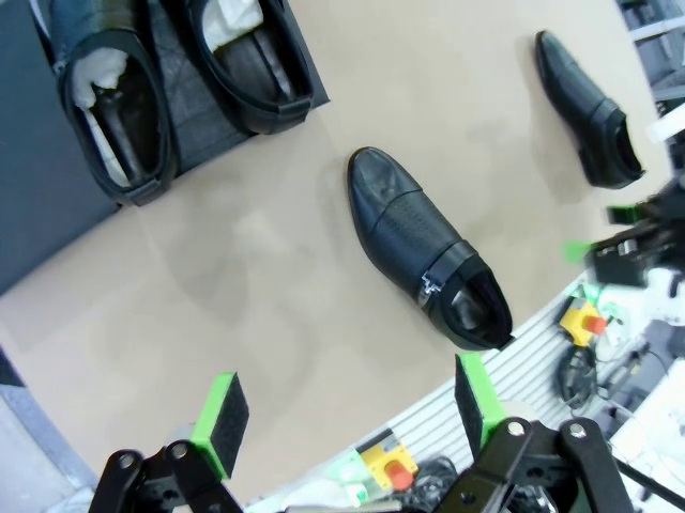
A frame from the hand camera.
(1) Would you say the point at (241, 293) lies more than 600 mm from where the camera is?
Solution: no
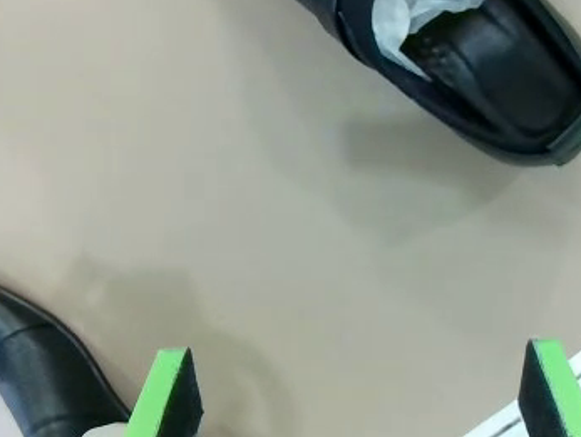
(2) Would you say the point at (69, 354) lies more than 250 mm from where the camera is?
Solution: yes
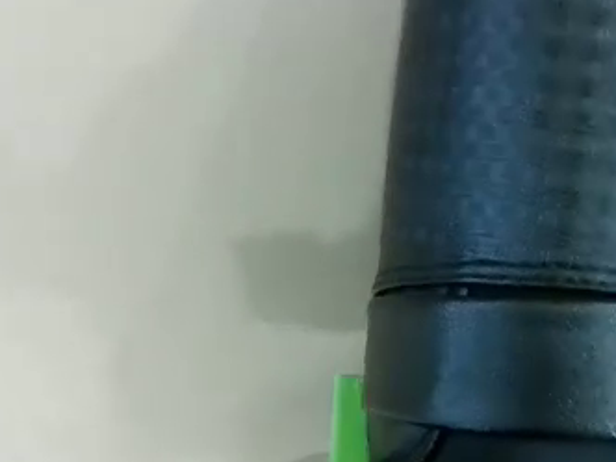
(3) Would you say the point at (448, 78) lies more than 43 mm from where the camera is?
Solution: yes
